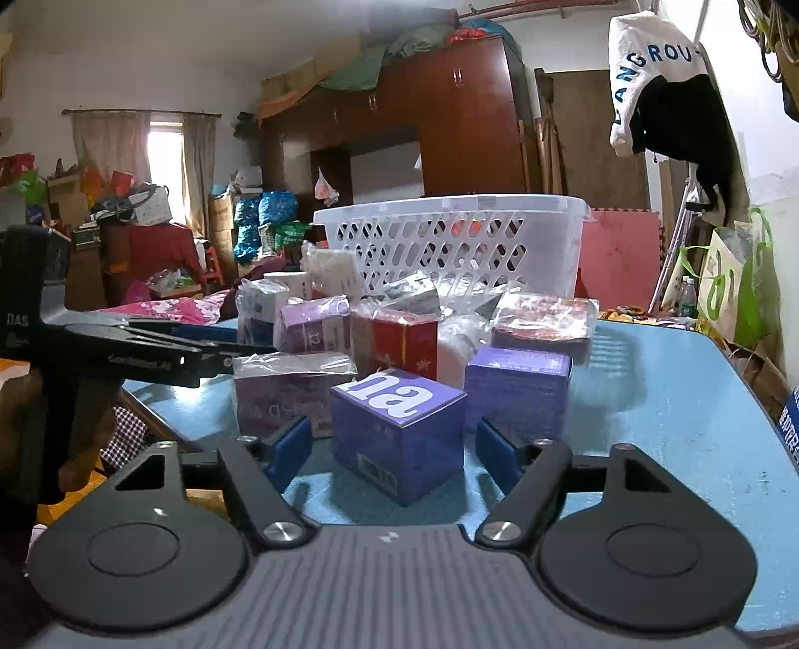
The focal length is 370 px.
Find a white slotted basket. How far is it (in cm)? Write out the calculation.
Location: (478, 242)
Edge pixels: (451, 196), (452, 296)
Size in the image = sqrt((452 - 451)**2 + (296 - 196)**2) = 100 px
Real size ~ 8.2 cm
Depth = focal length * real size / size in the image = 370 * 8.2 / 100 = 30.3 cm
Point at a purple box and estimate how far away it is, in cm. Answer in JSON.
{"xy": [398, 424], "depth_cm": 12.9}
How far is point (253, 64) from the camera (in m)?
3.101
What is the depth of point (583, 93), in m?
2.170
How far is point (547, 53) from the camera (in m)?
2.210
